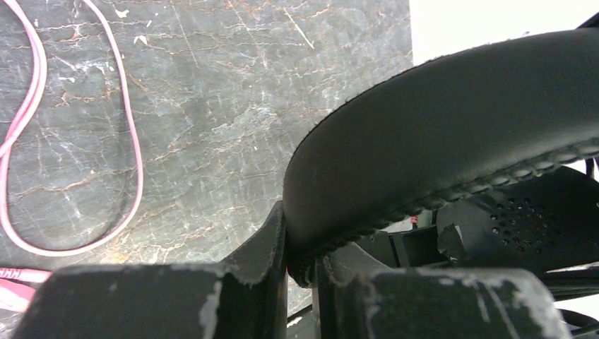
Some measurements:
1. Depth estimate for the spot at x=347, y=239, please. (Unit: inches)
Around 3.1in.
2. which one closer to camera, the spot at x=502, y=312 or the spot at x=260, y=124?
The spot at x=502, y=312.
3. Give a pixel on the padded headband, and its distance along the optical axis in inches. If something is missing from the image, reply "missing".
x=438, y=135, 2.6in
